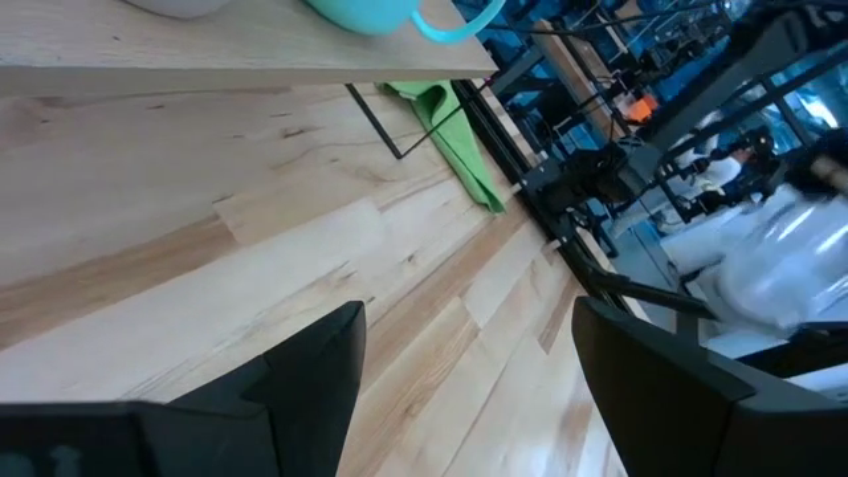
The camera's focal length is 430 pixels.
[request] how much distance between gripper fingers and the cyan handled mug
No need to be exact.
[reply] 184 millimeters
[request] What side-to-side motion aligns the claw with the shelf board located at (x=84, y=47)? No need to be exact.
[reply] left 107 millimeters
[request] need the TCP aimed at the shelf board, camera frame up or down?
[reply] up
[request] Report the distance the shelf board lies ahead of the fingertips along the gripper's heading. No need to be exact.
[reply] 34 millimeters
